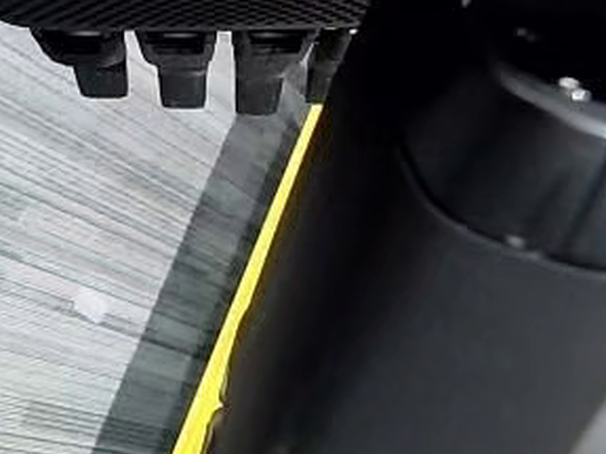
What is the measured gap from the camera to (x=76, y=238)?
68.8cm

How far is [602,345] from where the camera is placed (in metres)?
0.070

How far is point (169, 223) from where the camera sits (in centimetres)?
77.3

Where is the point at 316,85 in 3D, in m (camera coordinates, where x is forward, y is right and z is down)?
(0.178, 0.004, -0.040)

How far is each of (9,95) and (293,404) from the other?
62.3 centimetres

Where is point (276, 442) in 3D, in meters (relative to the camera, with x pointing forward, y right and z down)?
(0.079, -0.003, 0.025)

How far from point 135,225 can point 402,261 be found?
27.76 inches

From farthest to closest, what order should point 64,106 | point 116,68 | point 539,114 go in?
point 64,106
point 116,68
point 539,114

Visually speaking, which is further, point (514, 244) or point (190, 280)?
point (190, 280)

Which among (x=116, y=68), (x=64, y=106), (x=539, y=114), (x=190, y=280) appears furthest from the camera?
(x=190, y=280)

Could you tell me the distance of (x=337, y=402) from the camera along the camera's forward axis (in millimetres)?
74

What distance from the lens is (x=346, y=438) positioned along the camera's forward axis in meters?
0.076

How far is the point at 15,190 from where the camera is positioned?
629 mm

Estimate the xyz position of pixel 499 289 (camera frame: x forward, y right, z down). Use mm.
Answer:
(65, 19, 6)

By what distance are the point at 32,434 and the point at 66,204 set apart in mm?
249

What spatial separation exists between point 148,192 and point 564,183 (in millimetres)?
716

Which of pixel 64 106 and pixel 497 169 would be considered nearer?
pixel 497 169

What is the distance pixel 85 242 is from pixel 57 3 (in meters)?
0.647

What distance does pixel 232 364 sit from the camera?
88mm

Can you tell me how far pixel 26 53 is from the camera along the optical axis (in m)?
0.609

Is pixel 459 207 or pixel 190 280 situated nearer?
pixel 459 207

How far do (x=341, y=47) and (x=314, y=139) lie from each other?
0.087 meters

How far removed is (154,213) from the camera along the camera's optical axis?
29.72 inches
